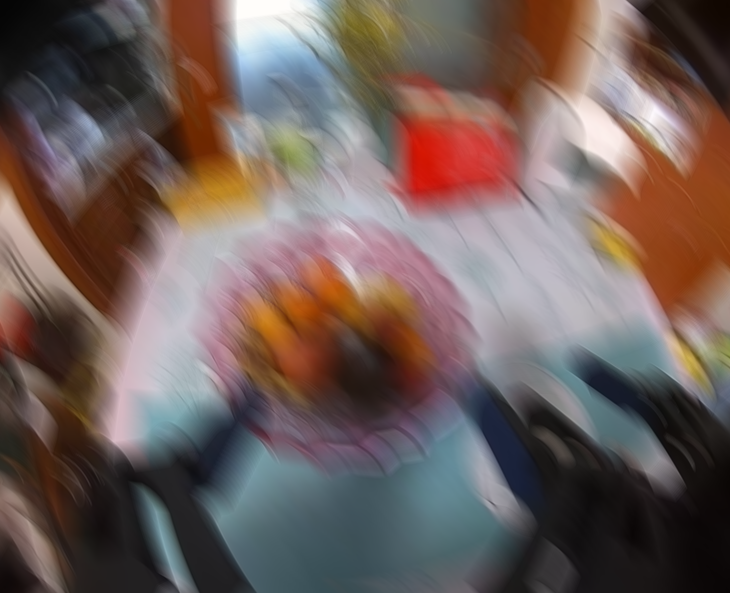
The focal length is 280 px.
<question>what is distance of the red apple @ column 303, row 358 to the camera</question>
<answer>Maybe 25.9cm.</answer>
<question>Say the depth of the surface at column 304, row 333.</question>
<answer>Maybe 27.6cm.</answer>
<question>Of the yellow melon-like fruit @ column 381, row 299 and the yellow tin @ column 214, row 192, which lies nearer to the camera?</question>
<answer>Closer: the yellow melon-like fruit</answer>
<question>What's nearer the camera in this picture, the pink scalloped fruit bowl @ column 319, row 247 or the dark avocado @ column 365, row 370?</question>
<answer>The dark avocado is nearer.</answer>
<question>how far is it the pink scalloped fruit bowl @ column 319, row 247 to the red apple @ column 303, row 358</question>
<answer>Around 15.9cm.</answer>
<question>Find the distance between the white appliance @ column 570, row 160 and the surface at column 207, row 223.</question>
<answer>They're about 73.8cm apart.</answer>
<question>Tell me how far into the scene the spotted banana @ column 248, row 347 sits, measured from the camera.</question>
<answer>About 25.4cm from the camera.</answer>
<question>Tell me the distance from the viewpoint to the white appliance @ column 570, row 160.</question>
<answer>Approximately 40.5cm.</answer>
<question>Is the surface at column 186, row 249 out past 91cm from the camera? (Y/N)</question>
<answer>N</answer>
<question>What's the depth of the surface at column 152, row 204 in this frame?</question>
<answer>118.5cm, roughly.</answer>
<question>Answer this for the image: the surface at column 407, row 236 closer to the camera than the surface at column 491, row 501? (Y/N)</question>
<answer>N</answer>
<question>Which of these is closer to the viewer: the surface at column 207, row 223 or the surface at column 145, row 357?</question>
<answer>The nearer one is the surface at column 145, row 357.</answer>
